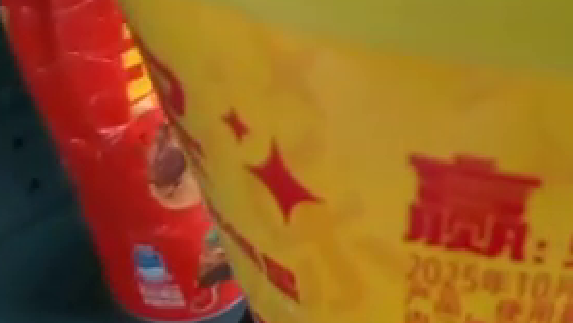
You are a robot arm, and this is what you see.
Question: Checking: how far is point (75, 276) from my camera right now?
Answer: Approx. 311 millimetres.

Question: distance camera point (147, 187)
Answer: Approx. 234 millimetres.

Question: Work out how far point (183, 278) is from the camera's viewpoint.
Answer: Approx. 264 millimetres.

Question: Work out how far point (102, 199) is from the camera's viewpoint.
Answer: Approx. 238 millimetres.

Question: Give the depth of point (145, 230) relative to the camera.
Answer: Approx. 245 millimetres.

